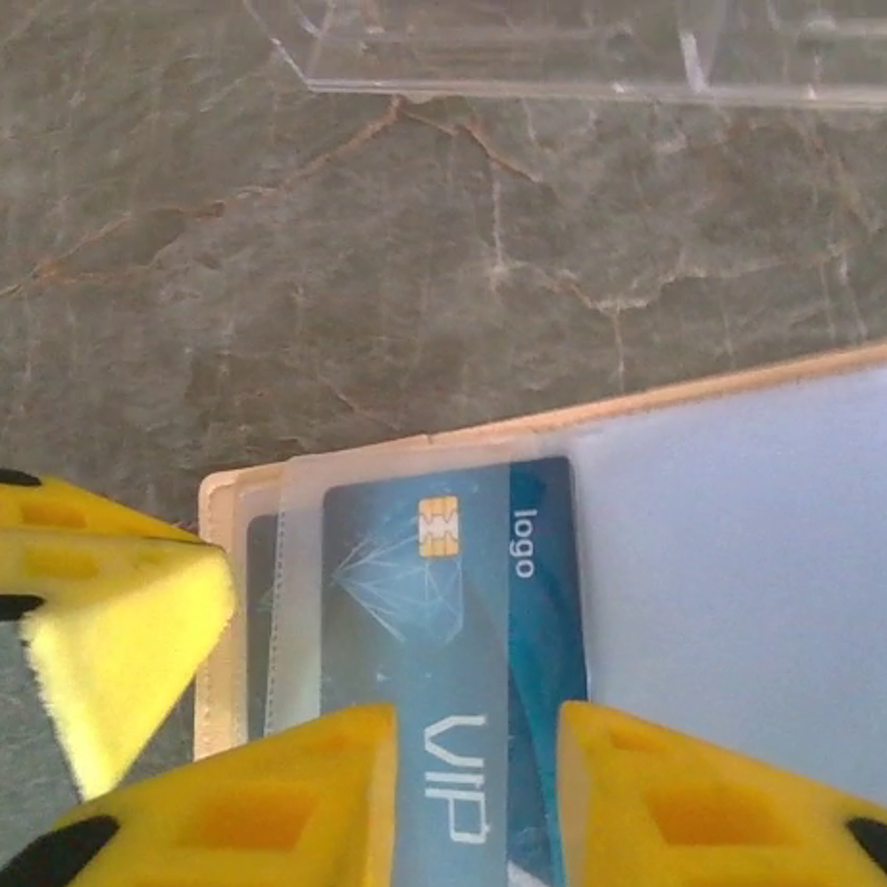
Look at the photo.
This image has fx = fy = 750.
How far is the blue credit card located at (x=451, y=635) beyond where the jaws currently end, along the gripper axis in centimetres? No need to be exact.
Approximately 4 centimeters.

